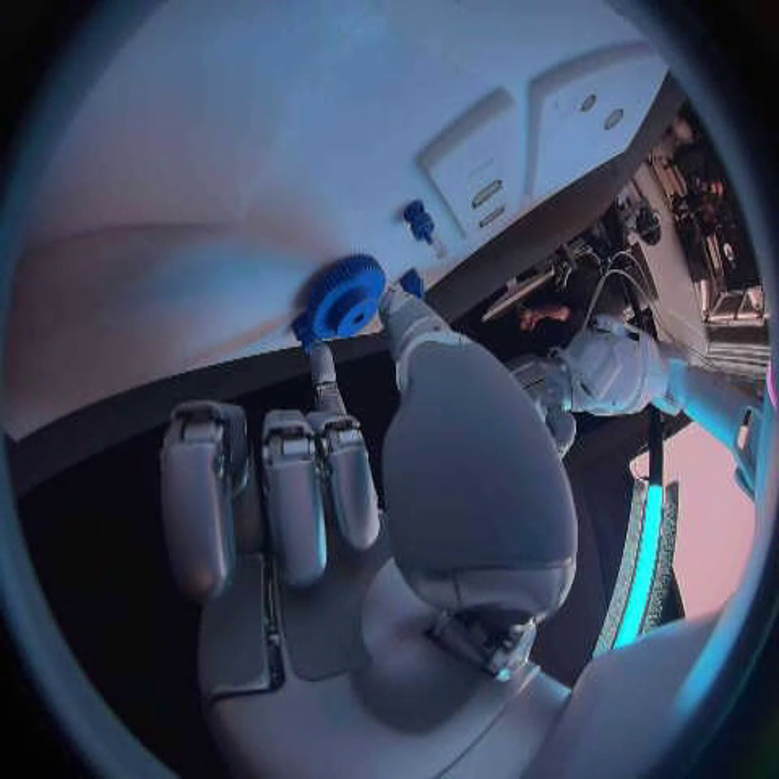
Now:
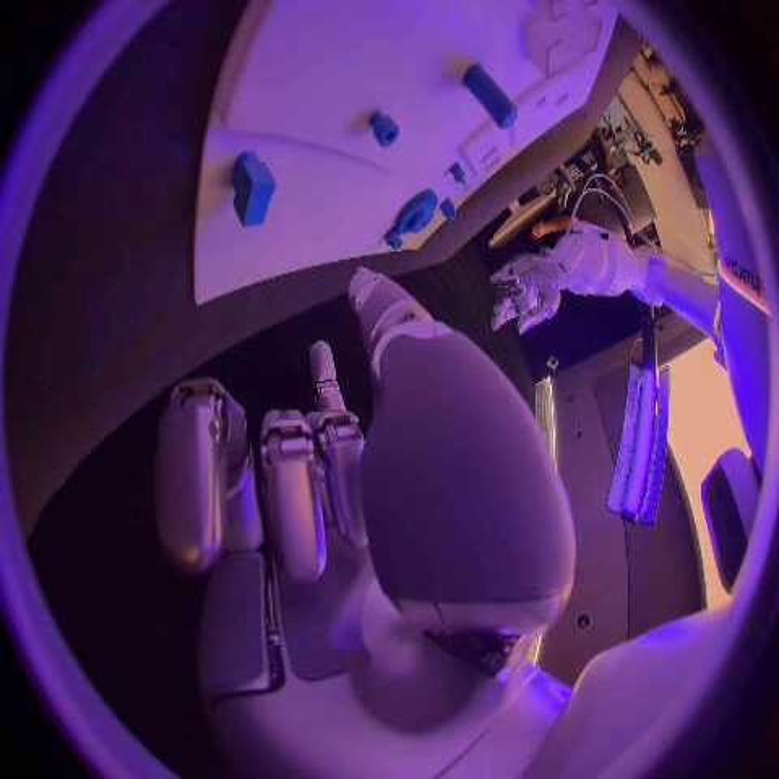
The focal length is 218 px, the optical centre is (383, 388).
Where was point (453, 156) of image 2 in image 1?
[407, 183]
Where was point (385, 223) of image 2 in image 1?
[279, 311]
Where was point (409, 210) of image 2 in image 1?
[317, 291]
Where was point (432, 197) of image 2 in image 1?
[367, 266]
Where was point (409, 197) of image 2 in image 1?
[317, 265]
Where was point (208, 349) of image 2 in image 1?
[64, 457]
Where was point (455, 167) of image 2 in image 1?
[414, 210]
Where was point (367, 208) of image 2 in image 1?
[208, 295]
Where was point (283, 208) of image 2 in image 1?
out of view
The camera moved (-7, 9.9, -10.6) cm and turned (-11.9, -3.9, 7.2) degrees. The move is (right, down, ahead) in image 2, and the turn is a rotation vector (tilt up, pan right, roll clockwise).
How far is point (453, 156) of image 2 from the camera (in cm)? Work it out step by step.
In image 1: (407, 183)
Lens distortion: too large to triangulate
Estimated depth ≈ 17.8 cm
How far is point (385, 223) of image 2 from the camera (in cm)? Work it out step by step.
In image 1: (279, 311)
Lens distortion: too large to triangulate
Estimated depth ≈ 23.4 cm
